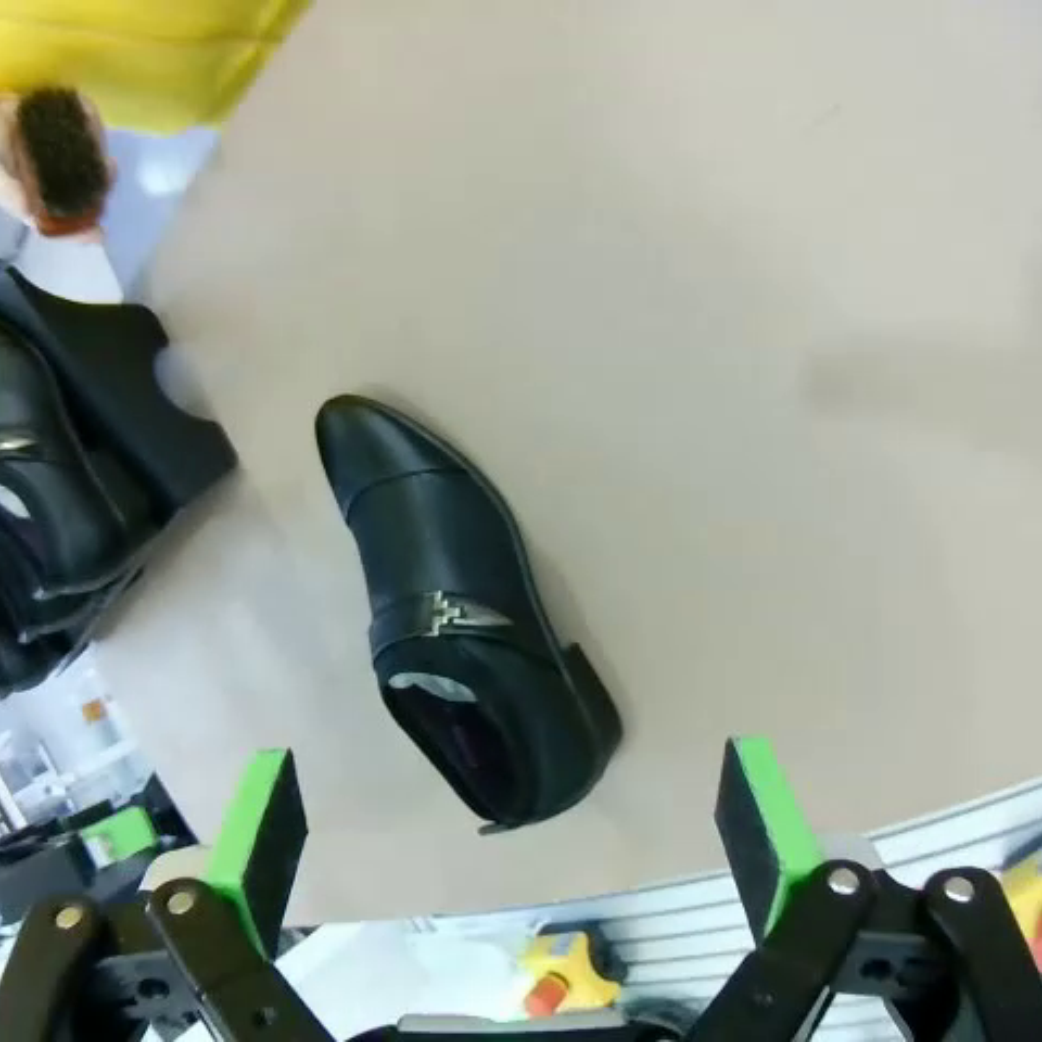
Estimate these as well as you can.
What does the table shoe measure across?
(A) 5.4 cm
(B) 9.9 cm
B
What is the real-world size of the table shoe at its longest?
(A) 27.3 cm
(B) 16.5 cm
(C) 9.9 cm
A
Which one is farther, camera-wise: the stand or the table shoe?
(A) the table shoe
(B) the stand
B
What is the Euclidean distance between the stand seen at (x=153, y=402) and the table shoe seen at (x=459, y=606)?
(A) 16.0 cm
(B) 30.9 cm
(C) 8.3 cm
B
